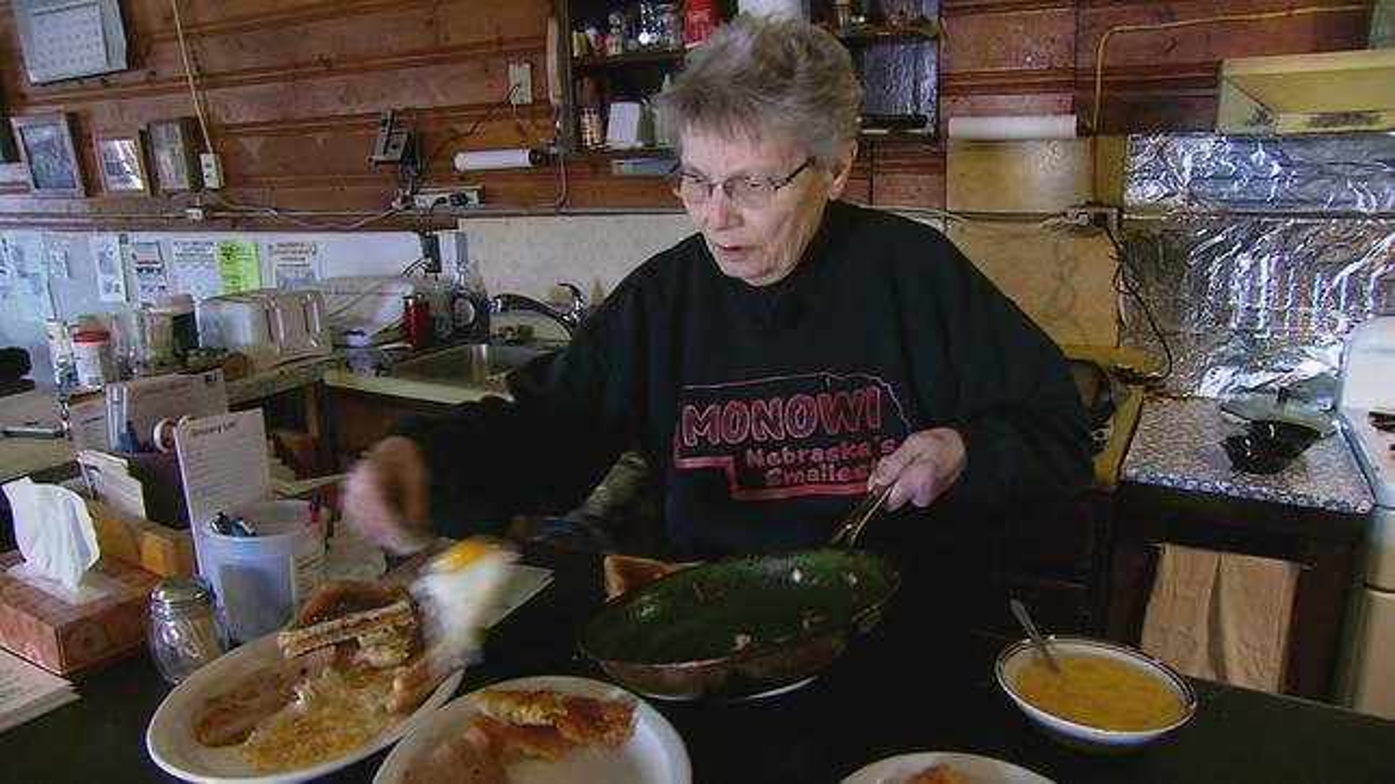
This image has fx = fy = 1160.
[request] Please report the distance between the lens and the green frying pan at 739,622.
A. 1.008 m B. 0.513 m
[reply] A
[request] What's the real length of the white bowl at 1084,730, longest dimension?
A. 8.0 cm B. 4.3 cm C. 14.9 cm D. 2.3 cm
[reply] C
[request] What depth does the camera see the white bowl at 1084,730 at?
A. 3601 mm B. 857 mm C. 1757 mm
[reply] B
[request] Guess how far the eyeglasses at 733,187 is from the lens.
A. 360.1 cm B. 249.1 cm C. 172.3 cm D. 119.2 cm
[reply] D
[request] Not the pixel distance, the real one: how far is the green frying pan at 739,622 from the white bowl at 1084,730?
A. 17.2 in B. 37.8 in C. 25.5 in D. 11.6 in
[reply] D
